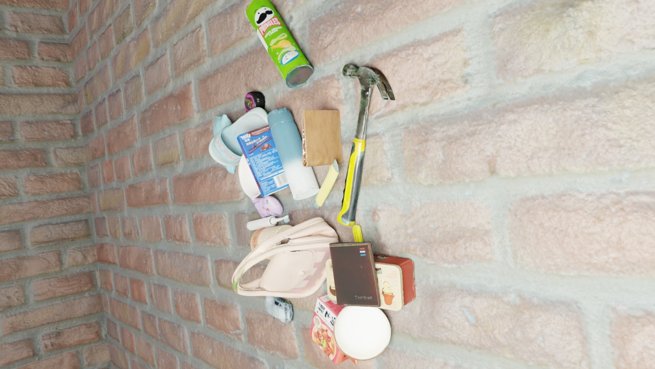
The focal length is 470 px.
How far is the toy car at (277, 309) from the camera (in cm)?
122.9
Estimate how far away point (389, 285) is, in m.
0.874
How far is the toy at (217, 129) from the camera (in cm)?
133.6
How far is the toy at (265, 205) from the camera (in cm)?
120.3
